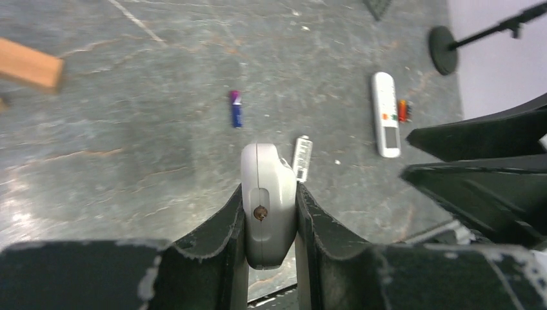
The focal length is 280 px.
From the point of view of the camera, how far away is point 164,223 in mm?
275

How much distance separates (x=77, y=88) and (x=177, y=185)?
125 millimetres

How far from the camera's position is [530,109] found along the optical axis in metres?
0.200

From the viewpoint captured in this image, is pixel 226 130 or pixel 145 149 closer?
pixel 145 149

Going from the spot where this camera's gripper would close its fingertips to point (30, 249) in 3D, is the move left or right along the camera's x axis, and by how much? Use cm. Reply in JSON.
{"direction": "left", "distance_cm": 2.8}

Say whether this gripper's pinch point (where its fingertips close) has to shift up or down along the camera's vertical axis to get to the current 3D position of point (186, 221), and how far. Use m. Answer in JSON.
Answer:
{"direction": "down", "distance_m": 0.049}

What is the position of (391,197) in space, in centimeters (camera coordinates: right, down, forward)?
(20.0, 7.5, 48.9)

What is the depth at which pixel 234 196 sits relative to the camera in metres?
0.123

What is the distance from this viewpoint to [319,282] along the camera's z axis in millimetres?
65

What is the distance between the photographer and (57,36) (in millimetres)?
240

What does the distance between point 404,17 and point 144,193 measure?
596 mm

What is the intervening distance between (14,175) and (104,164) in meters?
0.061

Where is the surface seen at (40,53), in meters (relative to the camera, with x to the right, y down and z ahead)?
(-0.184, -0.079, 0.214)

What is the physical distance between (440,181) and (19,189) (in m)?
0.313

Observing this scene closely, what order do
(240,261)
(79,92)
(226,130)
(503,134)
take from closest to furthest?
(240,261), (503,134), (79,92), (226,130)

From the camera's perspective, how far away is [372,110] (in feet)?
1.577

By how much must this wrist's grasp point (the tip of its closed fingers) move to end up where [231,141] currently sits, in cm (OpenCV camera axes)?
(-5.1, -3.5, 17.6)

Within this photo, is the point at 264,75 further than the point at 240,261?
Yes

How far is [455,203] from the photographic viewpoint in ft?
0.593

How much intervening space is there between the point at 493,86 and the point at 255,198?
2.689 ft

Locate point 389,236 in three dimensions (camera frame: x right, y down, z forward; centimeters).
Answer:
(19.2, 14.0, 47.6)

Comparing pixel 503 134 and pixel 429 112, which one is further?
pixel 429 112

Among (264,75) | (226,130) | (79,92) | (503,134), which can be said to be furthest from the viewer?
(264,75)

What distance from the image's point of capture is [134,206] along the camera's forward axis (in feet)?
0.859

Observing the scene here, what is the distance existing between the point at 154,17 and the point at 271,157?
10.61 inches

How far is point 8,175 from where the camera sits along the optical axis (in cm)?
21.5

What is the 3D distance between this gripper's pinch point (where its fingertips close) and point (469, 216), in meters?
0.132
